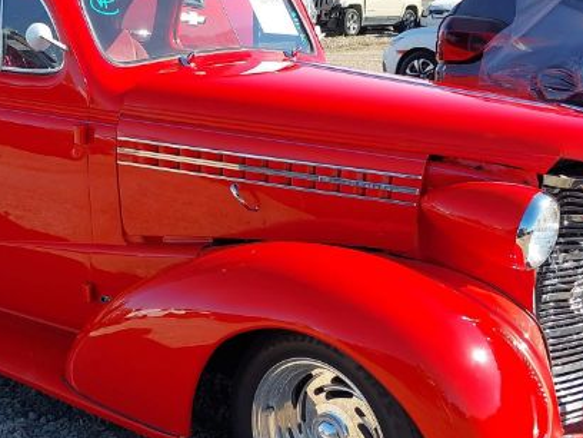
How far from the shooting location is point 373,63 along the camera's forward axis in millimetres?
16725

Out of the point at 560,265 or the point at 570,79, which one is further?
the point at 570,79

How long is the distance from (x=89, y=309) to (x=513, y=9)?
9.54ft

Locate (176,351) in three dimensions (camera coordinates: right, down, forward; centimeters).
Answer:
(-36, 41, 278)

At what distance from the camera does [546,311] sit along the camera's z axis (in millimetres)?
2769

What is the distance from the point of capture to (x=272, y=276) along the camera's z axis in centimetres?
262

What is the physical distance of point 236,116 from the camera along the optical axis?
299 cm

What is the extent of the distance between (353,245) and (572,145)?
0.71 m

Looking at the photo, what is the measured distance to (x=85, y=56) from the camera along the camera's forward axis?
321 cm

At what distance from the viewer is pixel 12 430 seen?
3365mm

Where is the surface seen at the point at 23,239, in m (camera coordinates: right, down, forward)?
(-1.06, 0.08, 3.46)

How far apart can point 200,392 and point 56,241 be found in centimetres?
80

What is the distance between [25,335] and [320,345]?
153 centimetres

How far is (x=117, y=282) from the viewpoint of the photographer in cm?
328

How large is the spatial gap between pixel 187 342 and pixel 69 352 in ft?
2.08

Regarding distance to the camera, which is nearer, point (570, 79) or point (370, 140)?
point (370, 140)

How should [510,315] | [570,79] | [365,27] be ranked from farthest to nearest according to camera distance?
[365,27], [570,79], [510,315]

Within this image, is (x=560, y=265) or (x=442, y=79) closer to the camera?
(x=560, y=265)

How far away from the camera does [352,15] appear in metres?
25.8

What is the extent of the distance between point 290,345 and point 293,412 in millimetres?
309

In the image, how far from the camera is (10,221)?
3.48 m

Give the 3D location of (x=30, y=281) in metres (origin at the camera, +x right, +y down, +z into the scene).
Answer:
(-1.04, 0.25, 3.51)

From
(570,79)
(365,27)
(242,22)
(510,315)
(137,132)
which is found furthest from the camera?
(365,27)
